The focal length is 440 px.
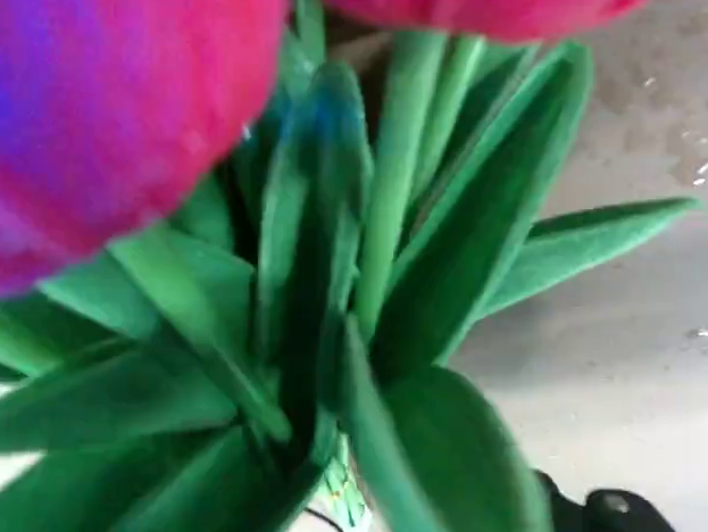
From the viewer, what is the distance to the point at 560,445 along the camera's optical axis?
19.5cm

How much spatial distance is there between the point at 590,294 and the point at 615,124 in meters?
0.06

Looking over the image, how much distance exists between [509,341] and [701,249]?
6.1 centimetres

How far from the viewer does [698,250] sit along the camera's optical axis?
0.394 feet

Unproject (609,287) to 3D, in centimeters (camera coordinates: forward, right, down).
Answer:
(13.1, 7.7, 0.6)

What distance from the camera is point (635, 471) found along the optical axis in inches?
8.20

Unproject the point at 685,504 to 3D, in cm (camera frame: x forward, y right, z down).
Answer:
(22.8, 17.6, 12.6)

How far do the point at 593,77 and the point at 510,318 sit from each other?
0.08m

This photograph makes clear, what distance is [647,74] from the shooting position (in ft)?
0.30

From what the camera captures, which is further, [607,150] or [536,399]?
[536,399]

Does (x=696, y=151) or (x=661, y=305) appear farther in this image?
(x=661, y=305)

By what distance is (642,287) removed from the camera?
130 millimetres

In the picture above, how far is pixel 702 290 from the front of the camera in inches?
5.09

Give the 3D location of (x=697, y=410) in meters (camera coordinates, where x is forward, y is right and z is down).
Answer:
(0.171, 0.136, 0.058)

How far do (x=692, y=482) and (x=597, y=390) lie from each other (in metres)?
0.10

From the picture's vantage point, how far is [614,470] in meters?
0.21

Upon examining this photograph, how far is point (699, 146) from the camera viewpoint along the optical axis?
100mm

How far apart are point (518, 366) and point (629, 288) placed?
47 millimetres

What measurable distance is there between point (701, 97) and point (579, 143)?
25 millimetres

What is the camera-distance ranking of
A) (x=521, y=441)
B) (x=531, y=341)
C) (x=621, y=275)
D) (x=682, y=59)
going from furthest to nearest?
(x=521, y=441), (x=531, y=341), (x=621, y=275), (x=682, y=59)

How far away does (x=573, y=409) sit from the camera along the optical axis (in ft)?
0.58

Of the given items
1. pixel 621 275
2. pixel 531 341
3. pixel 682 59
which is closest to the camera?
pixel 682 59
